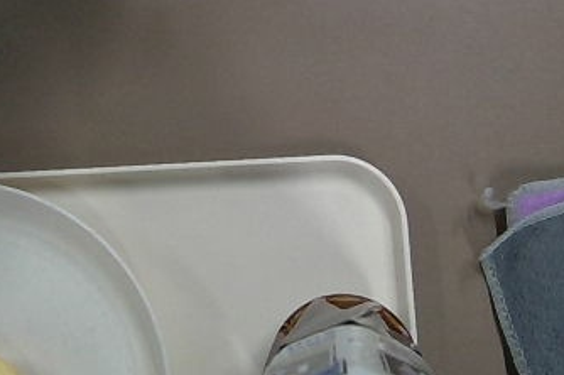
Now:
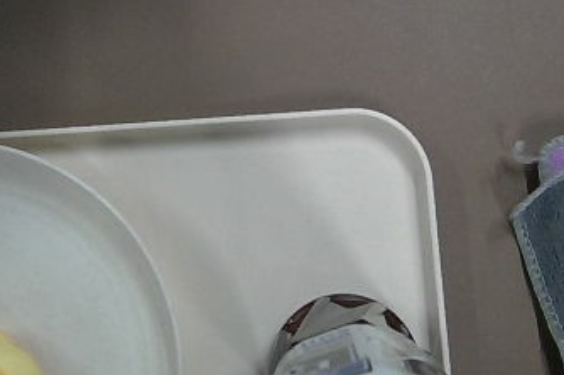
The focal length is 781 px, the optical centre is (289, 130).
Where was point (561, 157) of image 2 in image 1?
[527, 204]
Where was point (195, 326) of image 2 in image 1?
[183, 357]
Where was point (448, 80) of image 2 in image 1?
[423, 129]
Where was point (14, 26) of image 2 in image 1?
[20, 73]
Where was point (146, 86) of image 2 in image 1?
[141, 131]
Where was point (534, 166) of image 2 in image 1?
[502, 211]
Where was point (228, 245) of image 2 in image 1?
[216, 281]
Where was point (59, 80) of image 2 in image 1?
[61, 124]
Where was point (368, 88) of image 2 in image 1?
[349, 136]
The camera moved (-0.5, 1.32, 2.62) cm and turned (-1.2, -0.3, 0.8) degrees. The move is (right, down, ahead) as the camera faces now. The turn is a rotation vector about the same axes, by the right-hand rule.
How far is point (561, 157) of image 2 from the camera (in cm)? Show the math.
Same point in image 1: (527, 204)
Lens distortion: small
With the camera's turn undone = (527, 204) rotated by (1.2, 0.3, -0.8) degrees = (532, 184)
Disparity in x = 532 - 561 = -29 px
Pixels from centre = 532 - 289 = 243 px
Depth = (focal length × move right - pixels from centre × move ahead) / disparity = (781 × (-0.5) - 243 × 2.62) / (-29) = (-390.5 - 636.66) / (-29) = -1027.16 / (-29) = 35.4 cm
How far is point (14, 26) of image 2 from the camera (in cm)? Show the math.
Same point in image 1: (20, 73)
Lens distortion: small
With the camera's turn undone = (20, 73) rotated by (1.2, 0.3, -0.8) degrees = (23, 60)
Disparity in y = 60 - 26 = 34 px
Pixels from centre = 60 - 130 = -70 px
Depth = (focal length × move down - pixels from centre × move ahead) / disparity = (781 × 1.32 - (-70) × 2.62) / 34 = (1030.92 - (-183.4)) / 34 = 1214.32 / 34 = 35.7 cm
